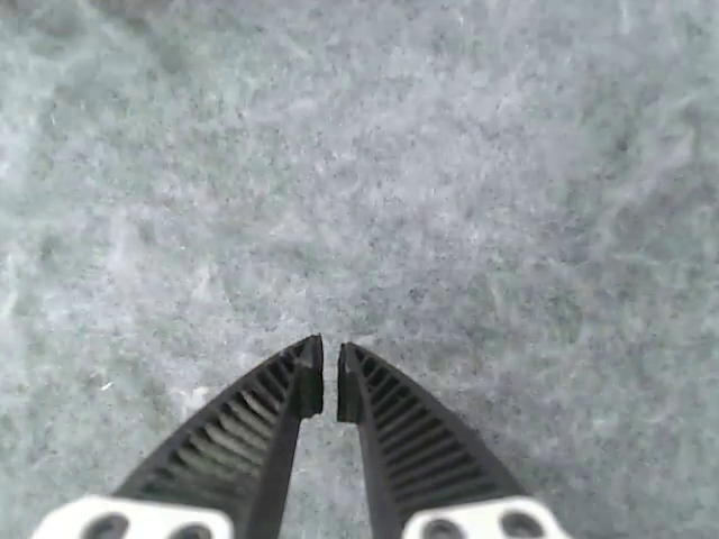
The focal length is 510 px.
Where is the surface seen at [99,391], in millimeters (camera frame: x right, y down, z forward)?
(-77, 35, 145)

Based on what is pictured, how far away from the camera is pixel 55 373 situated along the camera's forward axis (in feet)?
0.480

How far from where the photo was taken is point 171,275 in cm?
14.9

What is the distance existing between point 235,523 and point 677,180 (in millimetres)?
145

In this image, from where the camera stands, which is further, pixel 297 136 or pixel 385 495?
pixel 297 136

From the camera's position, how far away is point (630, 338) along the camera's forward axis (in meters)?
0.140

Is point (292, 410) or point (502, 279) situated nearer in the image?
point (292, 410)

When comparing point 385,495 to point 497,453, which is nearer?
point 385,495

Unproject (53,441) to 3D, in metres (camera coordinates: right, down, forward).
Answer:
(-0.090, 0.049, 0.143)

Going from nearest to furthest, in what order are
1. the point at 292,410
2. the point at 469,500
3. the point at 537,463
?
1. the point at 469,500
2. the point at 292,410
3. the point at 537,463

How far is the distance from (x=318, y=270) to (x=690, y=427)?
0.360ft

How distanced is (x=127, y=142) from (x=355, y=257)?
0.261 ft

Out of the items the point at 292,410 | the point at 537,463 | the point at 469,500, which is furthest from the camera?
the point at 537,463

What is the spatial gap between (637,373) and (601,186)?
53 mm

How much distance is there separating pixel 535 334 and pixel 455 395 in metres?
0.028

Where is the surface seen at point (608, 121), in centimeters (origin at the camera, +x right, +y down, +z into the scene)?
(7.0, -4.4, 15.1)

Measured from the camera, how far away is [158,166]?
155 millimetres

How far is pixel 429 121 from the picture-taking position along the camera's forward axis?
0.154 meters

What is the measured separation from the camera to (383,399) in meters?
0.107

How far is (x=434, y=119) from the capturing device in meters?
0.154

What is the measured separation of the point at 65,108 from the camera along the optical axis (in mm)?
160

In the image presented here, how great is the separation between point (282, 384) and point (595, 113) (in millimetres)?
119

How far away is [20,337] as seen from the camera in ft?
0.488
